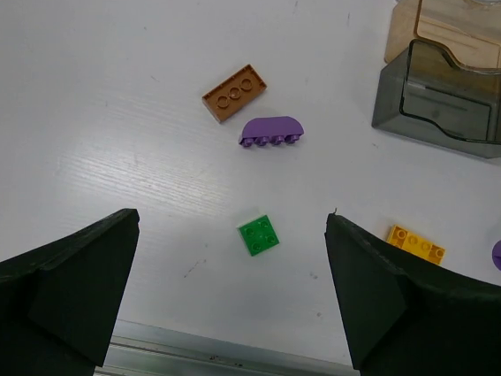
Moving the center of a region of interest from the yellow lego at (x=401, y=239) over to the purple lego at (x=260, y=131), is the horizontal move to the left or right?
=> left
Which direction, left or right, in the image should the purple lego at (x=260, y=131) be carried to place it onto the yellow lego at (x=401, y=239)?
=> right
